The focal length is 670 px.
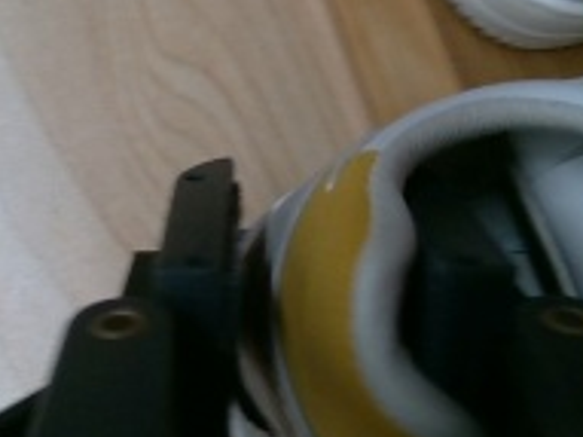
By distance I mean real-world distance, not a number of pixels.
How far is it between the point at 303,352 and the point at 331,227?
0.051 feet

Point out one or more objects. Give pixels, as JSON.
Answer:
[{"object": "white shoe", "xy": [578, 261]}]

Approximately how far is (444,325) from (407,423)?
11 mm

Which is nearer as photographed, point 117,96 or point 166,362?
point 166,362

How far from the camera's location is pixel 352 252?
8.0 centimetres

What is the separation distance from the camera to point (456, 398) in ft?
0.26

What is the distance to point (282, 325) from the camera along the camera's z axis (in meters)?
0.09

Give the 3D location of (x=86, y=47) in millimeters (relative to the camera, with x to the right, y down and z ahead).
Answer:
(-49, -41, 155)

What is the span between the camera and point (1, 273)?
143 millimetres

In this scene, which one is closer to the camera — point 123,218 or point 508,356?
point 508,356

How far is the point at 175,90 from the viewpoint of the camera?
0.511 ft

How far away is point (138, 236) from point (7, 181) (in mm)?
33

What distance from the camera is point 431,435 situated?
0.07 m

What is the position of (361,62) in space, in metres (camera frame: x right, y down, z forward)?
(0.017, -0.038, 0.162)

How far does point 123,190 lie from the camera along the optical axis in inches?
5.90

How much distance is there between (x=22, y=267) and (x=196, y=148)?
47 mm

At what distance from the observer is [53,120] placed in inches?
5.93

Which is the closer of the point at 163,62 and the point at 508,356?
the point at 508,356
